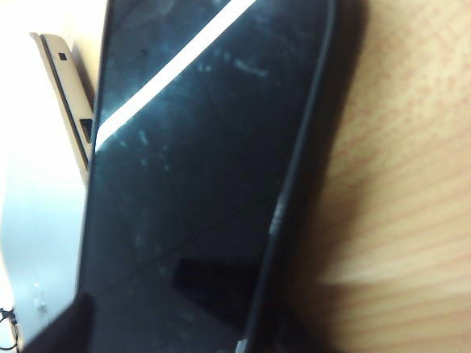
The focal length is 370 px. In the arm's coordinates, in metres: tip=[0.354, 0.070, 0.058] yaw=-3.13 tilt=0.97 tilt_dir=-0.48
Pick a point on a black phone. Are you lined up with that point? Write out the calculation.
Black phone: at (226, 68)
Where the gripper would land if lowered straight down: (186, 306)
Error right in the picture ≈ 0.012 m
Error up in the picture ≈ 0.060 m
Picture right, in the arm's axes = (cos(yaw), sin(yaw)) = (cos(-3.13), sin(-3.13)) = (-1.000, -0.012)
Picture up, in the arm's axes = (-sin(yaw), cos(yaw)) = (0.012, -1.000)
Move = error right × picture right + error up × picture up = 0.012 × (-1.000, -0.012) + 0.060 × (0.012, -1.000) = (-0.011, -0.060) m
New position = tip + move = (0.354, 0.070) + (-0.011, -0.060) = (0.343, 0.010) m
Length of the move = √((-0.011)² + (-0.060)²) = 0.061 m
Lined up (within 0.02 m)? 0.061 ≥ 0.02, so no
